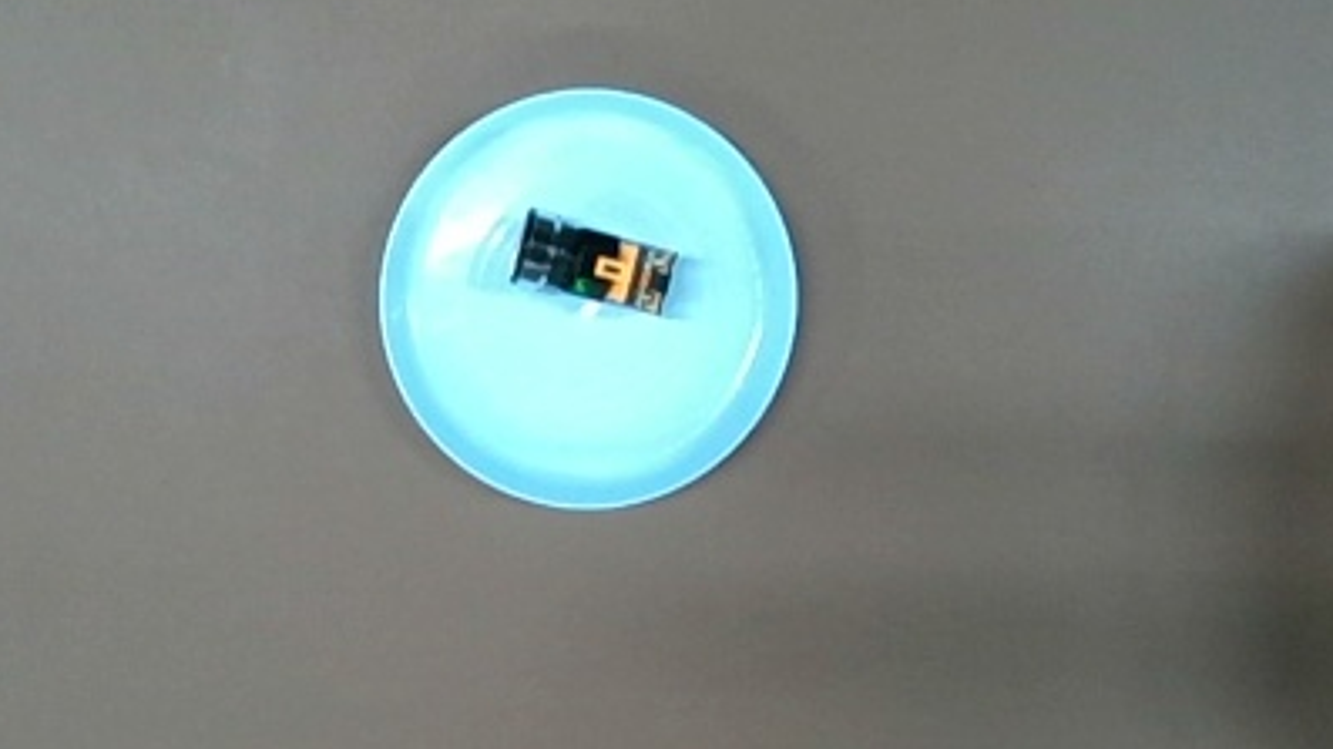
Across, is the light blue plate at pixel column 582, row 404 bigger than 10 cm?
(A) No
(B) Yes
B
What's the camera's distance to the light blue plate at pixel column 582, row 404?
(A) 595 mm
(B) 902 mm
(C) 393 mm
A
